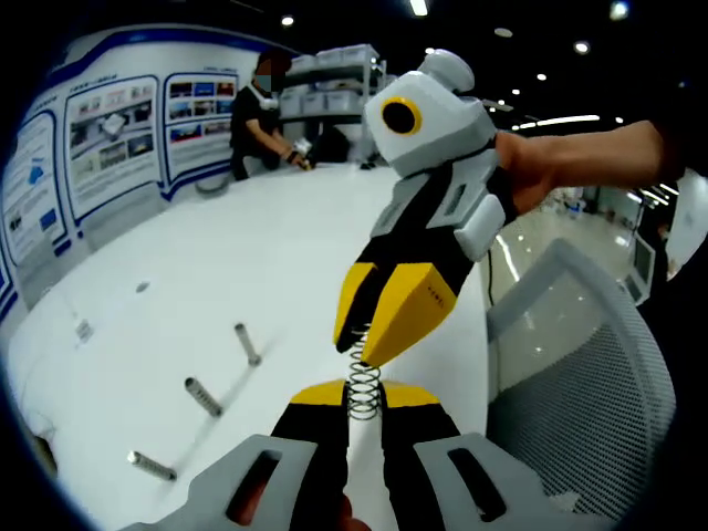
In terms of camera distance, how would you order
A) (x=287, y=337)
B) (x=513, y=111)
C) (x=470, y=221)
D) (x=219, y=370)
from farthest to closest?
(x=513, y=111) → (x=287, y=337) → (x=219, y=370) → (x=470, y=221)

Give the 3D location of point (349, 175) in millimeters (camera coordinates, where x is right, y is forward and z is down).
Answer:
(-47, 1199, -520)

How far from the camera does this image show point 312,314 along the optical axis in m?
0.31

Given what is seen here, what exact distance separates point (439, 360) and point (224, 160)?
2.73m

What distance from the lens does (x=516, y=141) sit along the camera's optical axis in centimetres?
12.9

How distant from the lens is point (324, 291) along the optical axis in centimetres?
35.0

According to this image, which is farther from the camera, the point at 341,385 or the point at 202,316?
the point at 202,316

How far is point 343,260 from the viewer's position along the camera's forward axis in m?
0.43

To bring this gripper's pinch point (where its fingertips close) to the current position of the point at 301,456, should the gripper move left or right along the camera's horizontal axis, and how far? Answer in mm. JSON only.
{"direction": "left", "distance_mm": 19}

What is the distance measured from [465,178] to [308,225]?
49.9 cm

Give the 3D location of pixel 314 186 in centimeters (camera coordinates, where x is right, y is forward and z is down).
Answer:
(-18.4, 95.1, -36.4)

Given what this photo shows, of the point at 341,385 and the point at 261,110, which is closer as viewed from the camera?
the point at 341,385

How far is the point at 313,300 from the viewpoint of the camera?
332mm

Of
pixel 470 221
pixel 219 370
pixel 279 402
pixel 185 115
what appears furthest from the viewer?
pixel 185 115

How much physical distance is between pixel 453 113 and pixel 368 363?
13.7 cm

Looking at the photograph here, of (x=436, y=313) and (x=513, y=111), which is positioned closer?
(x=436, y=313)

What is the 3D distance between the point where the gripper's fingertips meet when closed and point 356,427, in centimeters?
10.6

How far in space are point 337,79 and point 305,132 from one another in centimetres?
142.7

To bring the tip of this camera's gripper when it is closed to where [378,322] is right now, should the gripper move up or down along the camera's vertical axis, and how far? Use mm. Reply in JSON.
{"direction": "up", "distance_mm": 38}

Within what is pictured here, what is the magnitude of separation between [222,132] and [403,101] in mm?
2693

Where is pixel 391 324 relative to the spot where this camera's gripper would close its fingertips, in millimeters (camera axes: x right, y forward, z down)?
(10, -26, -38)

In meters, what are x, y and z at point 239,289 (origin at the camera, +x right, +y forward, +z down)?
(-0.191, 0.345, 0.029)

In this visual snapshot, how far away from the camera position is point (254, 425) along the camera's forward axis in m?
0.17

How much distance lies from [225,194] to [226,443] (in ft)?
3.43

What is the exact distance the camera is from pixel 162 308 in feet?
0.94

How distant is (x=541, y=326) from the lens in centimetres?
22.7

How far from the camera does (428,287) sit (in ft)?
0.30
